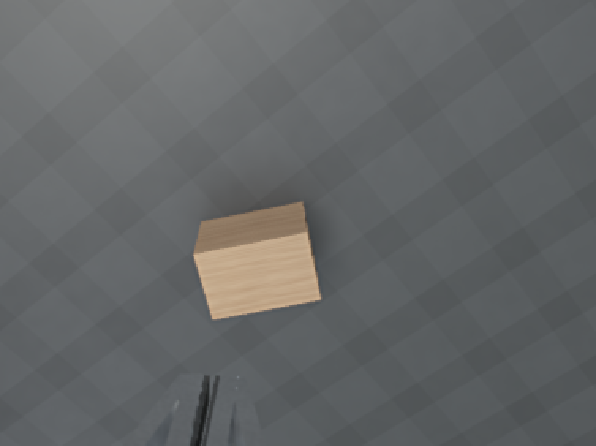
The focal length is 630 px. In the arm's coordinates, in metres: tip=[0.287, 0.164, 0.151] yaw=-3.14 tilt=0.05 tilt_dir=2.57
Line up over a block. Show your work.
Block: at (256, 261)
Where the gripper would land: (246, 103)
Offset right in the picture ≈ 0.007 m
Offset up in the picture ≈ -0.061 m
Picture right, in the arm's axes = (cos(yaw), sin(yaw)) = (cos(-3.14), sin(-3.14)) = (-1.000, -0.002)
Picture up, in the arm's axes = (-sin(yaw), cos(yaw)) = (0.002, -1.000)
Move = offset right × picture right + offset up × picture up = 0.007 × (-1.000, -0.002) + (-0.061) × (0.002, -1.000) = (-0.007, 0.061) m
Goal = tip + move = (0.287, 0.164) + (-0.007, 0.061) = (0.280, 0.225) m
Distance to move = √((-0.007)² + 0.061²) = 0.061 m
Lined up already (within 0.02 m)? 0.061 ≥ 0.02, so no
